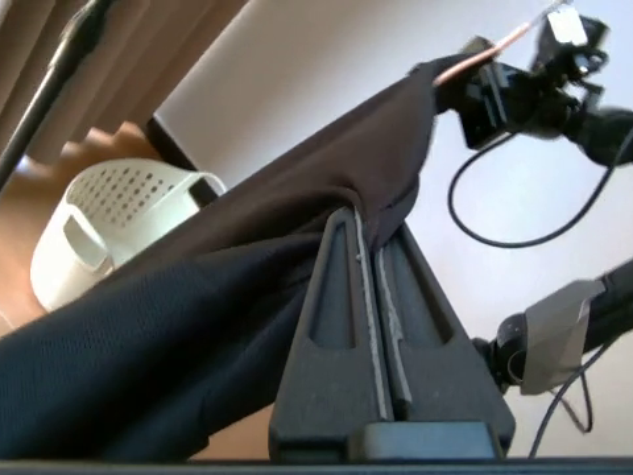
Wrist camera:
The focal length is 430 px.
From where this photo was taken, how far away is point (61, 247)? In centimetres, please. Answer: Close to 95.7 centimetres.
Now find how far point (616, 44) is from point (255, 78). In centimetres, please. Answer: My estimate is 109.9 centimetres.
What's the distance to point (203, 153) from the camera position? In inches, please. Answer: About 66.6 inches from the camera.
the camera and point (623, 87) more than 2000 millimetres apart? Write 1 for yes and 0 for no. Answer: 0
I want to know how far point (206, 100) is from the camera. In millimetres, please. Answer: Around 1610 millimetres.
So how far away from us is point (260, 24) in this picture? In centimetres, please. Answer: I'd estimate 145.0 centimetres.
